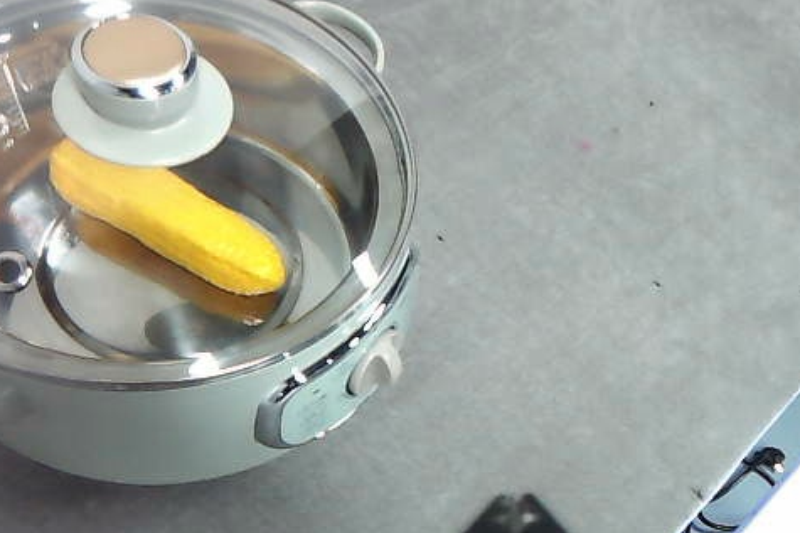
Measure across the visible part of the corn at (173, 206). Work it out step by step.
Real size: about 4.1 cm
Opposite edges: (150, 249), (187, 183)
Size in the image = sqrt((187 - 150)^2 + (249 - 183)^2) = 76 px
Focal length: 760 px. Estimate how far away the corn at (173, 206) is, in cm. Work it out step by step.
Depth = focal length * real size / size in the image = 760 * 4.1 / 76 = 41.0 cm
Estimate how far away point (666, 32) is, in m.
0.712
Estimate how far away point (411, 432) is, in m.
0.472
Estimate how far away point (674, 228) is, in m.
0.604
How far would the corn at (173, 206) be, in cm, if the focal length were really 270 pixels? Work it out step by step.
Depth = focal length * real size / size in the image = 270 * 4.1 / 76 = 14.6 cm
